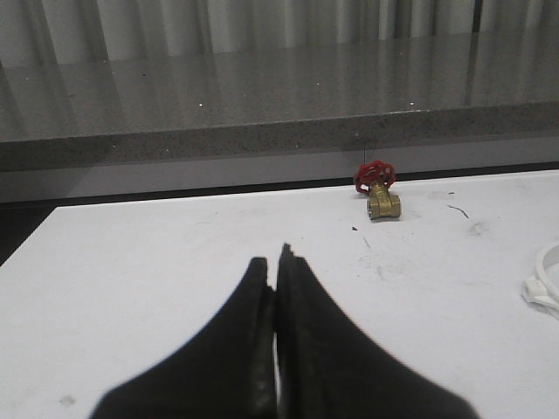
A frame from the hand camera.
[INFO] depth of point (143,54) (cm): 114
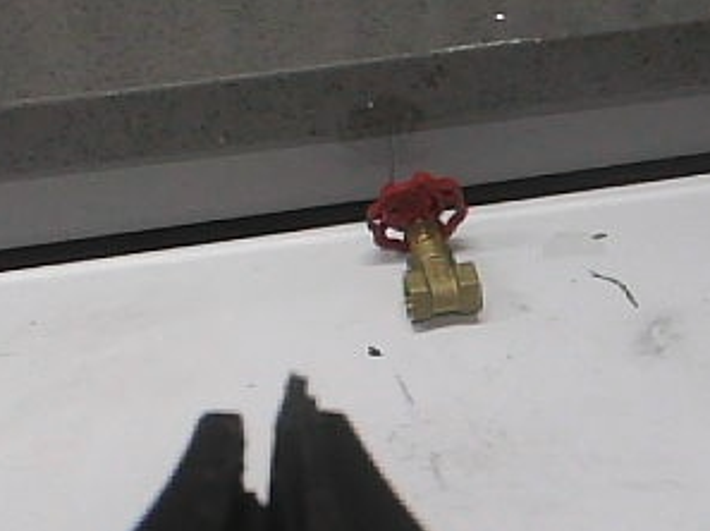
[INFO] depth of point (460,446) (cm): 50
